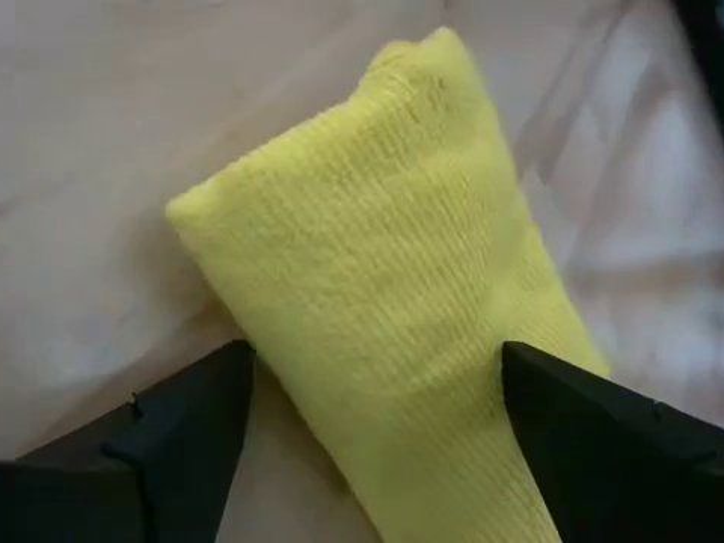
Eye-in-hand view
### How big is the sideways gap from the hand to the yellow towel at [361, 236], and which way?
Left by 0.5cm

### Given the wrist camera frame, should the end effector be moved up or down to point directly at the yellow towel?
Up

